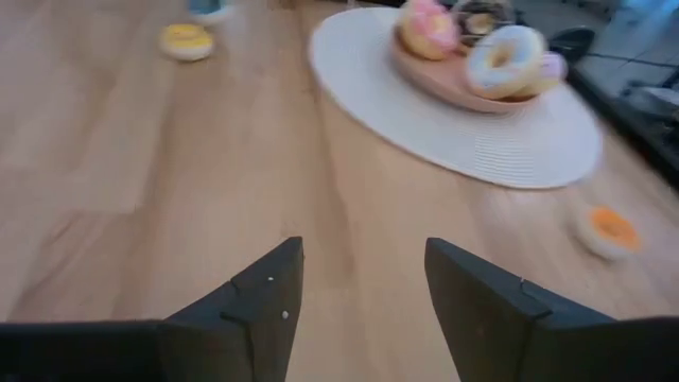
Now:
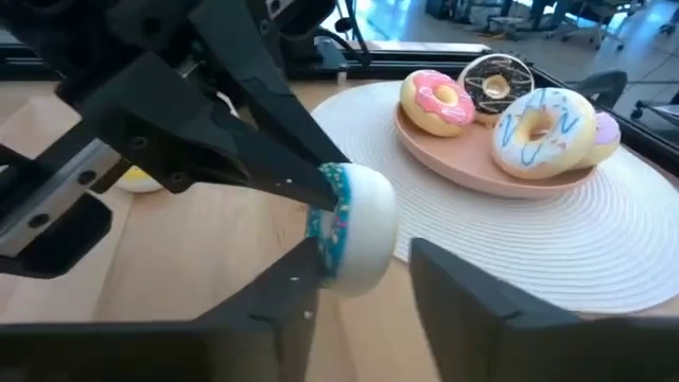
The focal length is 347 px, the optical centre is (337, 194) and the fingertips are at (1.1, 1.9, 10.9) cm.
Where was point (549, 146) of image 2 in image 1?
[505, 72]
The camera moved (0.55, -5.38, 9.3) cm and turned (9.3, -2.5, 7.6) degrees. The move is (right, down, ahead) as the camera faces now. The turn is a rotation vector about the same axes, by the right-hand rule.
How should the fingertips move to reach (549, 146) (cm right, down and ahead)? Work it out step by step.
Same point in image 1: (505, 72)
Lens distortion: small
Corrected for the turn = (505, 72) rotated by (-9.3, 2.5, -7.6) degrees = (502, 109)
Parallax in x = 502 - 549 = -47 px
Pixels from centre = 502 - 337 = 165 px
Depth = (focal length · move right - pixels from centre · move ahead) / parallax = (347 · 0.55 - 165 · 9.3) / (-47) = (190.85 - 1534.5) / (-47) = -1343.65 / (-47) = 28.6 cm
Right of the camera ≈ 17.7 cm
Down from the camera ≈ -3.9 cm
Offset = (right, down, depth) - fingertips = (17.7, -3.9, 28.6) - (1.1, 1.9, 10.9) = (16.6, -5.8, 17.7) cm
Would closing now pinch that exact spot? no
